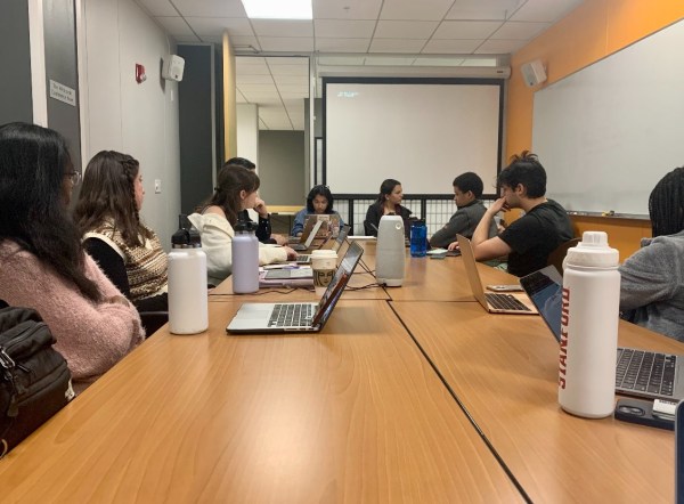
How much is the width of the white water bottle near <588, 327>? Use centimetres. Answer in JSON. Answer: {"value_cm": 7.6}
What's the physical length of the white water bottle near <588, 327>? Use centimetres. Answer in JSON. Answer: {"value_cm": 25.5}
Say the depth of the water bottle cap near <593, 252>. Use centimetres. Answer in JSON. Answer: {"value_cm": 97.1}
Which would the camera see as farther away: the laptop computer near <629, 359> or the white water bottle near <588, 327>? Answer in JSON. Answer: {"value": "laptop computer"}
